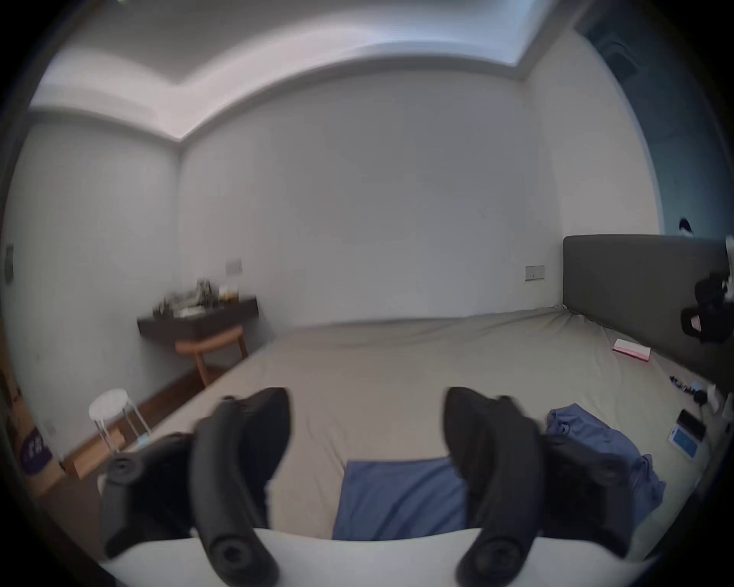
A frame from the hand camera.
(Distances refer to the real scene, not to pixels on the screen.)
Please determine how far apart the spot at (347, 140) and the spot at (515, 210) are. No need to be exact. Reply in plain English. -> Straight-line distance, the spot at (347, 140) to the spot at (515, 210): 1.21 meters.
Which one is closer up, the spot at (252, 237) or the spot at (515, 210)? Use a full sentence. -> Measured from the camera, the closer of the spot at (252, 237) and the spot at (515, 210) is the spot at (515, 210).
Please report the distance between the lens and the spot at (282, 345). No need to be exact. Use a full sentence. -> The camera sees the spot at (282, 345) at a depth of 1.18 meters.
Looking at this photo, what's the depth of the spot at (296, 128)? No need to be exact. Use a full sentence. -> Looking through the camera, the spot at (296, 128) is about 1.23 meters away.
